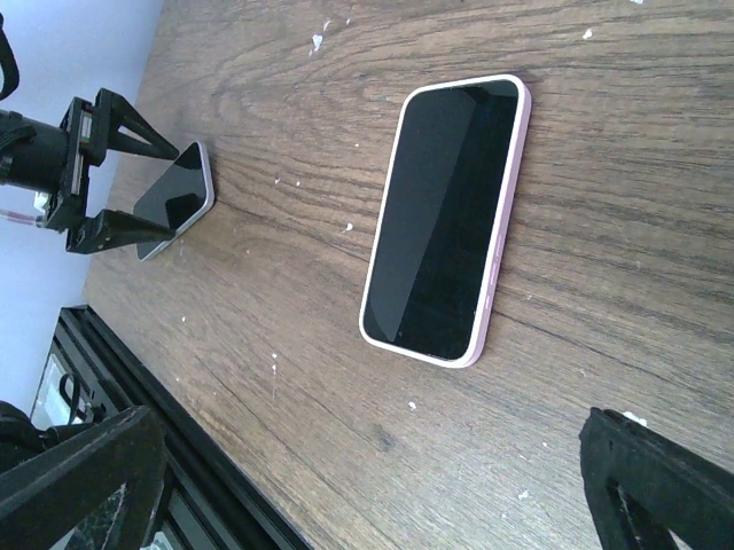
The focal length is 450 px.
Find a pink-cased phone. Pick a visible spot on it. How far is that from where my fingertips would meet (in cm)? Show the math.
Where the fingertips would meet: pixel (372, 436), depth ≈ 9.5 cm
Pink-cased phone: pixel (479, 325), depth ≈ 21.4 cm
Ahead = object depth - fingertip depth = 21.4 - 9.5 = 11.9 cm
Right of the fingertips ≈ 5.4 cm
Down from the fingertips ≈ -1.0 cm
Straight-line distance = √(ahead² + right² + down²) = √(11.9² + 5.4² + (-1.0)²) = 13.1 cm
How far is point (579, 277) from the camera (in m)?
0.20
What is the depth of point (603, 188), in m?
0.20
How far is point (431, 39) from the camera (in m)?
0.28
